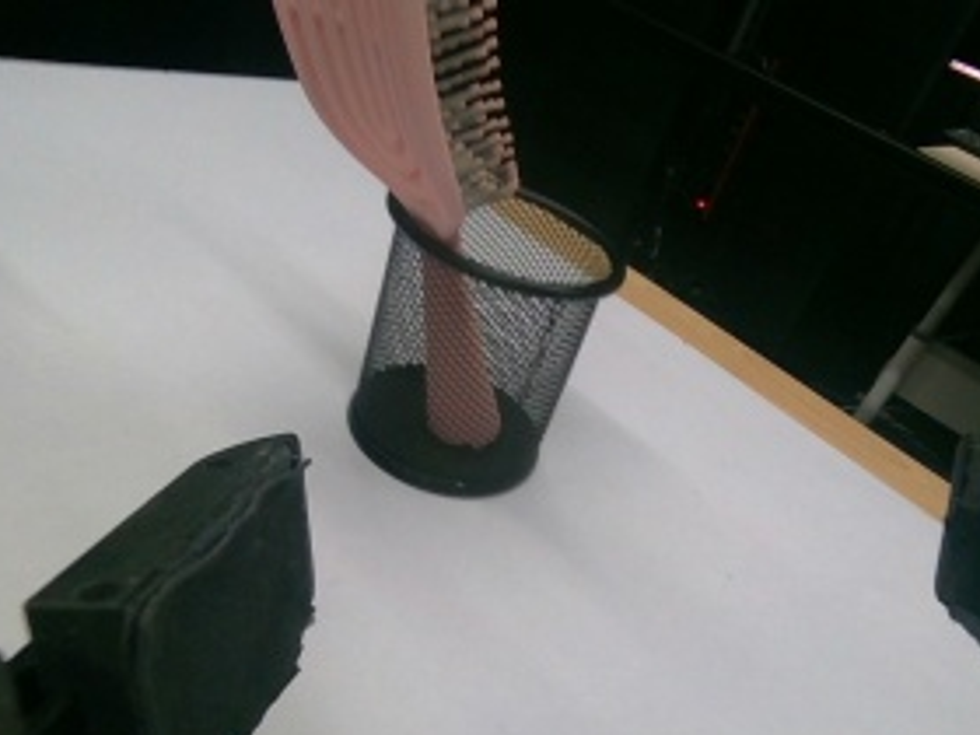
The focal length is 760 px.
> Not the length, the width: how wide is the brush handle at (456, 372) in millimeters? A rough figure will do. Reply in plain English.
For the brush handle at (456, 372), the width is 21 mm.
> The pink brush is how far from the camera in millimeters? A rough figure will do. Reply in plain English.
From the lens, the pink brush is about 193 mm away.
